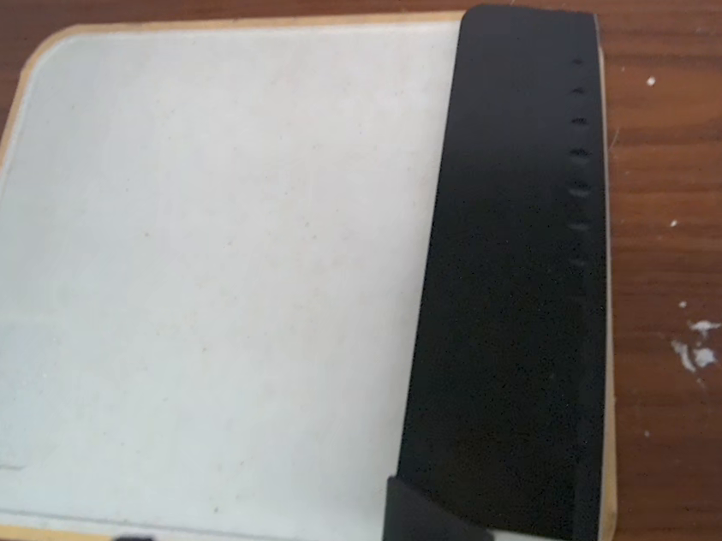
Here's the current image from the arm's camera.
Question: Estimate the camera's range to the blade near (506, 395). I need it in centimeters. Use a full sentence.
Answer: From the lens, the blade near (506, 395) is about 20.0 cm away.

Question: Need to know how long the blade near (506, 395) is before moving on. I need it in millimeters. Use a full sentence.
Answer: In real life, the blade near (506, 395) is about 188 mm long.

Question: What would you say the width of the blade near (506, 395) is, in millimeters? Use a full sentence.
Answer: The physical width of the blade near (506, 395) comes out to 66 mm.

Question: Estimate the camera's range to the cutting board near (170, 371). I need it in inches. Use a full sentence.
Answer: From where the picture was taken, the cutting board near (170, 371) is about 8.8 in away.

